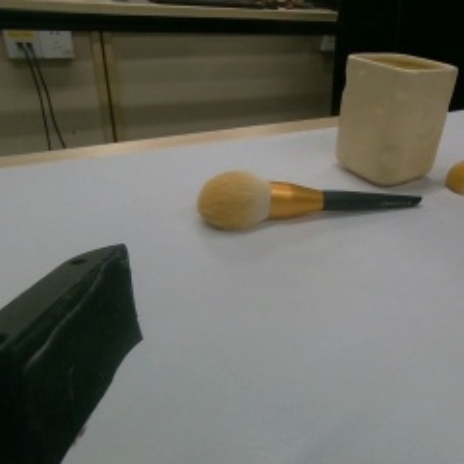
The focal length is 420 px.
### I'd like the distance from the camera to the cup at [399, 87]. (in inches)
13.8in.

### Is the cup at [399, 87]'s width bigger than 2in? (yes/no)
Yes.

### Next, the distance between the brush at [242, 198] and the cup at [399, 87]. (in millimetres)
166mm.

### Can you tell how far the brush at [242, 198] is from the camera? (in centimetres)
30.2cm.

